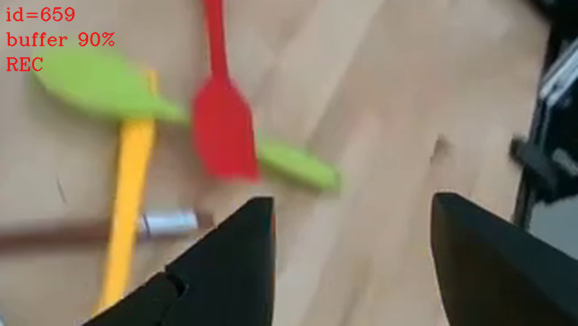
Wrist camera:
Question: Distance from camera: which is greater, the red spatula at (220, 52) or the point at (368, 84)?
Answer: point at (368, 84)

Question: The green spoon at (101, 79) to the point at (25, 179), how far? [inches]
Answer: 2.4

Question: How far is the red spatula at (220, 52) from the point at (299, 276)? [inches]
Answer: 5.5

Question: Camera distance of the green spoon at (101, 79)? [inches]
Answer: 11.8

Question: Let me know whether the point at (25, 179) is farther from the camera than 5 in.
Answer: Yes

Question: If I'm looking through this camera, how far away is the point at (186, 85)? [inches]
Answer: 13.6

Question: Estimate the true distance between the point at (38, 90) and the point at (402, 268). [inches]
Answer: 9.6

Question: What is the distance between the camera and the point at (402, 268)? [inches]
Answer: 15.2

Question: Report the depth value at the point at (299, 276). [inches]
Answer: 13.5

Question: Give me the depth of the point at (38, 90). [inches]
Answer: 11.7

